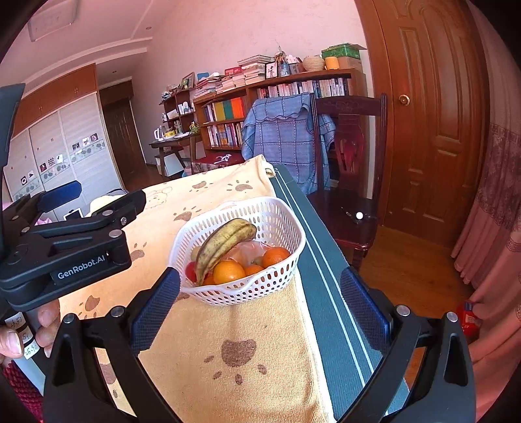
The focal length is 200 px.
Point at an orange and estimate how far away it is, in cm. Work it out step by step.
Location: (275, 254)
Edges: (262, 261), (286, 249)
Size in the image = √((286 − 262)² + (261 − 249)²) = 27 px
Physical size ≈ 3.2 cm
Depth = focal length × physical size ÷ size in the image = 200 × 3.2 ÷ 27 = 23.7 cm
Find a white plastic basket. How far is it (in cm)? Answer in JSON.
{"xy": [279, 228], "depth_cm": 30.3}
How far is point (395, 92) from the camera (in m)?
0.832
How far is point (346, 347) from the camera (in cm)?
17.3
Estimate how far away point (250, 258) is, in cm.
26.2
